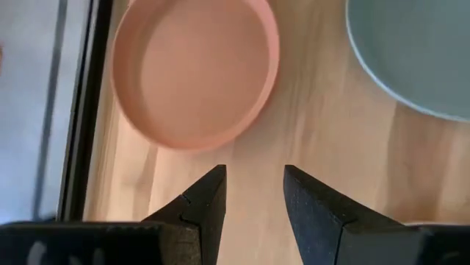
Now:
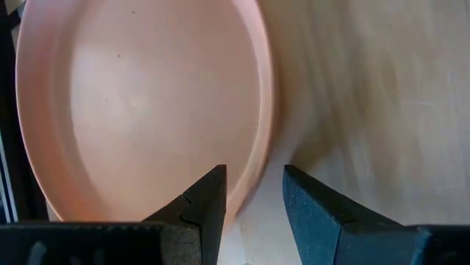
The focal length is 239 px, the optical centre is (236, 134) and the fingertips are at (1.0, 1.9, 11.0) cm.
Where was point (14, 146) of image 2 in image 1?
[94, 71]
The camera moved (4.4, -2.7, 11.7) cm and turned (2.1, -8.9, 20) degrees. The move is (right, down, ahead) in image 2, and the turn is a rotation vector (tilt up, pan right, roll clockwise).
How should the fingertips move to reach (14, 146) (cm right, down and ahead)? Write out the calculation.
Same point in image 1: (94, 71)
Lens distortion: small
With the camera's turn undone = (94, 71) rotated by (-2.1, 8.9, -20) degrees = (130, 126)
Disparity in x = 130 - 14 = 116 px
Pixels from centre = 130 - 236 = -106 px
Depth = (focal length * move right - pixels from centre * move ahead) / disparity = (239 * 4.4 - (-106) * 11.7) / 116 = (1051.6 - (-1240.2)) / 116 = 2291.8 / 116 = 19.8 cm
Right of the camera ~ -18.7 cm
Down from the camera ~ 1.0 cm
Offset = (right, down, depth) - fingertips = (-18.7, 1.0, 19.8) - (1.0, 1.9, 11.0) = (-19.7, -0.9, 8.8) cm
Between the fingers? no
